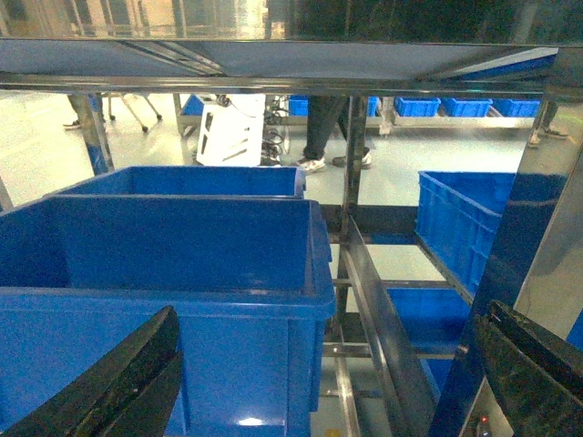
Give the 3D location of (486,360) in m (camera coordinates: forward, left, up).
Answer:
(0.098, -0.050, -0.036)

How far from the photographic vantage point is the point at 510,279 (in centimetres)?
21.1

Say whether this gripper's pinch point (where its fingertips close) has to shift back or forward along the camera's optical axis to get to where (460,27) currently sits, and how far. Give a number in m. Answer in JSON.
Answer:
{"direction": "forward", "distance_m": 0.030}

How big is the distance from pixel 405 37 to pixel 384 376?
486 millimetres

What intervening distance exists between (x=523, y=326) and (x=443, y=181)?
94.4 cm

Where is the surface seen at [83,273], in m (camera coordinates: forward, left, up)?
(0.670, 0.396, -0.083)

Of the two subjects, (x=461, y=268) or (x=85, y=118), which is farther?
(x=85, y=118)

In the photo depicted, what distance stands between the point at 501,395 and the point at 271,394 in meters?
0.30

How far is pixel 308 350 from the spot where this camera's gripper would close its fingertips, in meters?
0.24

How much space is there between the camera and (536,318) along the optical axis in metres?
0.21

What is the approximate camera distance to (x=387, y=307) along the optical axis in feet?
1.87

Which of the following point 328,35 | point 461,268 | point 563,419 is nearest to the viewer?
point 563,419

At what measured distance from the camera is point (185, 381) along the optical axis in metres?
0.35

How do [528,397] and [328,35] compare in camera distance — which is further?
[328,35]

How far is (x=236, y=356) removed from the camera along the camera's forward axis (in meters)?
0.34

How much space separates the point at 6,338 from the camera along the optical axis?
1.090 feet

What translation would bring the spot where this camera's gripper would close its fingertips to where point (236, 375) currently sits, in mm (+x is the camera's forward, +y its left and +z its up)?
(248, 69, -117)

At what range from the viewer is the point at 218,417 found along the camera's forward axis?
37.3cm

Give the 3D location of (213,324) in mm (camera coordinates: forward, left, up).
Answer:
(320, 75, -84)

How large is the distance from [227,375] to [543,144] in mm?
311

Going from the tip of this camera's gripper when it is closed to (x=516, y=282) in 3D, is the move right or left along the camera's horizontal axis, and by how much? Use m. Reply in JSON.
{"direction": "right", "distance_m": 0.113}

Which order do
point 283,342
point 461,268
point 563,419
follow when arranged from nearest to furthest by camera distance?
point 563,419, point 283,342, point 461,268

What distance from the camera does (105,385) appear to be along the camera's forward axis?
7.2 cm

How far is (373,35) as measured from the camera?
0.13m

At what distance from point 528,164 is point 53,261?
2.301ft

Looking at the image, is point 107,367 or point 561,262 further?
point 561,262

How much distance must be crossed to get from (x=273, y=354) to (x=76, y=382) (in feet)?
0.90
